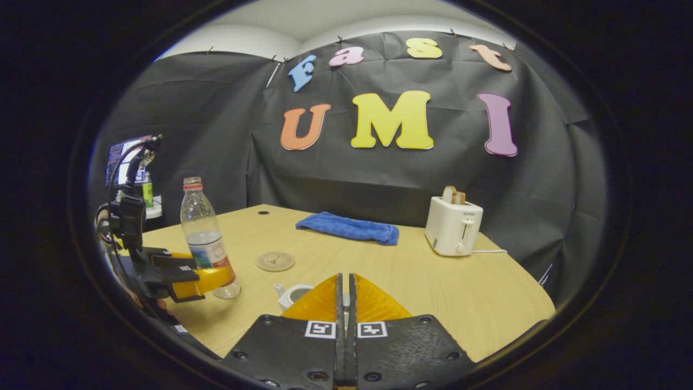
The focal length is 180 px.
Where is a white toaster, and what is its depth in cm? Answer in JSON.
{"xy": [453, 222], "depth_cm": 37.8}
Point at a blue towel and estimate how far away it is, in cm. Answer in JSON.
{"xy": [354, 229], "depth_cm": 57.8}
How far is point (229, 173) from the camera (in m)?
1.02
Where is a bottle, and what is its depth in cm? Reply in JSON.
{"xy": [198, 217], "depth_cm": 17.5}
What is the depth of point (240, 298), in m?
0.22
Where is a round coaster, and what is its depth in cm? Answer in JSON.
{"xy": [275, 261], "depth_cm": 35.5}
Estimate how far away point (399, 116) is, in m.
0.59
